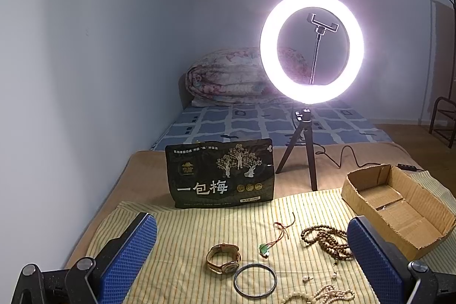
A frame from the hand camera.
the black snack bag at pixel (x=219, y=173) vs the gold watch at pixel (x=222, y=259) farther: The black snack bag
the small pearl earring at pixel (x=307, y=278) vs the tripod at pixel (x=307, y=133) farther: The tripod
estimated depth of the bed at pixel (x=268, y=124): 102.1 centimeters
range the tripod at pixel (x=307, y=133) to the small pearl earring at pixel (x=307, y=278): 33.9 centimeters
